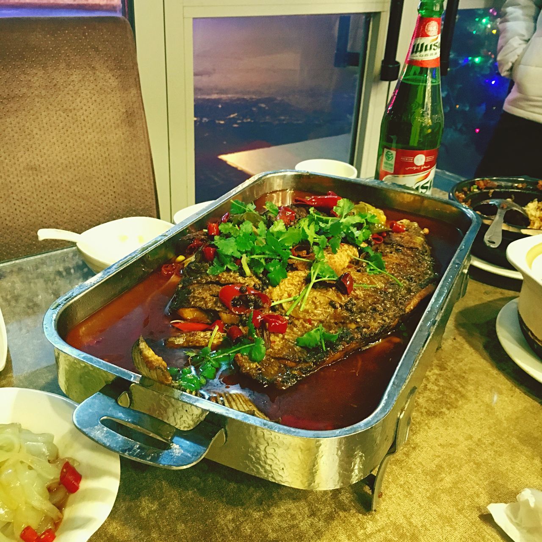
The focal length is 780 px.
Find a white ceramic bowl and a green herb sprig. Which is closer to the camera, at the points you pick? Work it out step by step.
White ceramic bowl: at (118, 239), depth ≈ 90.9 cm
Green herb sprig: at (217, 359), depth ≈ 69.5 cm
Compare the depths: 69.5 < 90.9
Closer: green herb sprig
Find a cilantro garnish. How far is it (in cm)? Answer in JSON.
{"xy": [282, 238], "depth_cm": 79.2}
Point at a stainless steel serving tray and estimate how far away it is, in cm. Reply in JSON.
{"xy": [225, 427], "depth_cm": 59.1}
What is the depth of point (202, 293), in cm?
75.2
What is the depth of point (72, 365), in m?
0.630
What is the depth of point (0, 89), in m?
0.942
